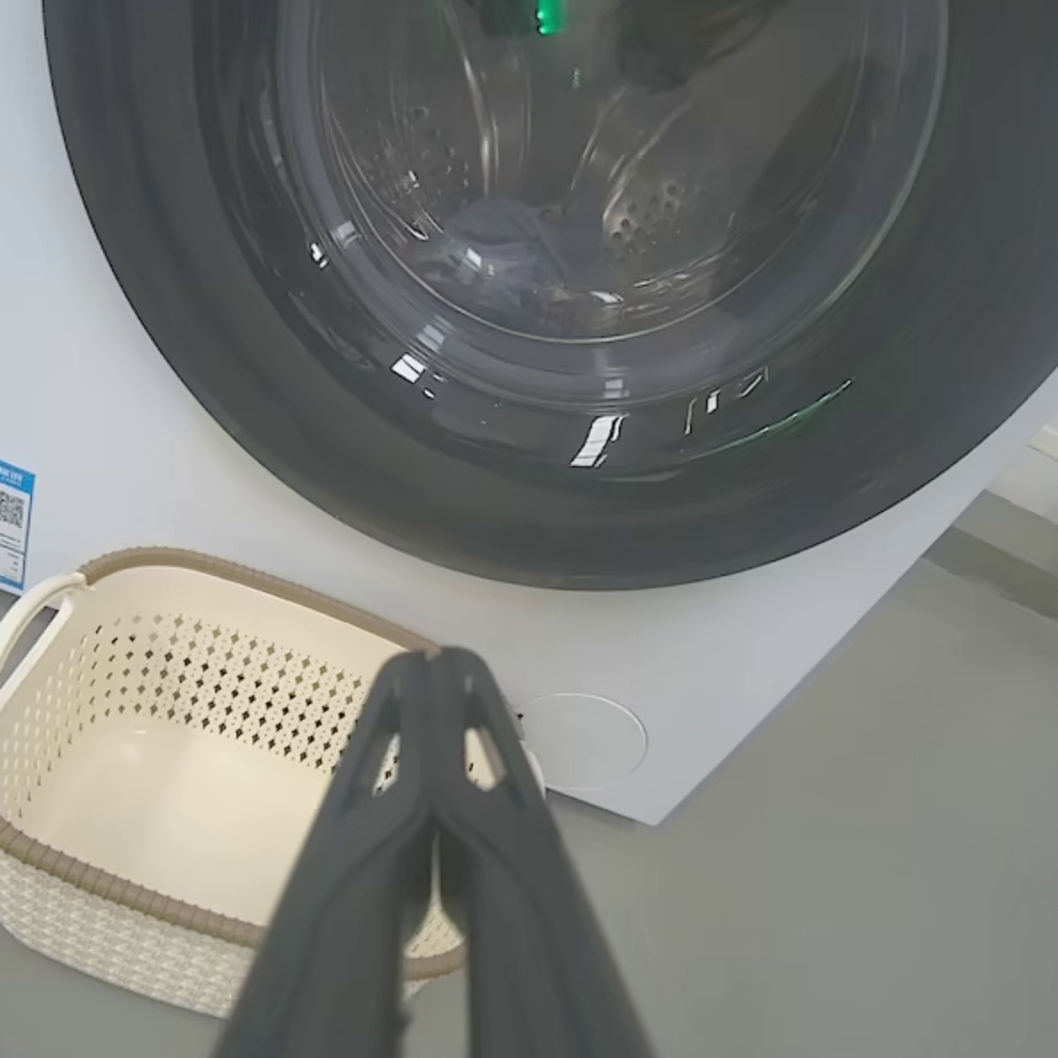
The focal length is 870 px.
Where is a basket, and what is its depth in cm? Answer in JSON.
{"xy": [146, 754], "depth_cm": 57.2}
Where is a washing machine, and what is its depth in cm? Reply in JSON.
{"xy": [541, 242], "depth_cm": 45.4}
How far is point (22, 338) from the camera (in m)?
0.485
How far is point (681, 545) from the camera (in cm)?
45.6
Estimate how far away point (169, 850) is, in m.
0.529
